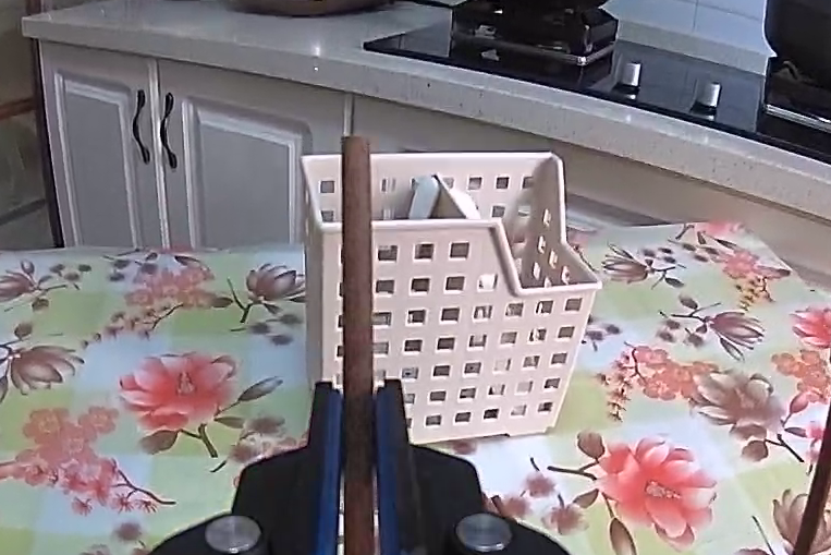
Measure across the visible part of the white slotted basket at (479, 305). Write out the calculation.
Real size ≈ 16.2 cm
Edges: (483, 154), (486, 436)
Size in the image = √((486 - 483)² + (436 - 154)²) = 282 px
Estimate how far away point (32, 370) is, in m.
0.409
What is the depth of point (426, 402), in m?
0.354
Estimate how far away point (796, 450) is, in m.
0.361
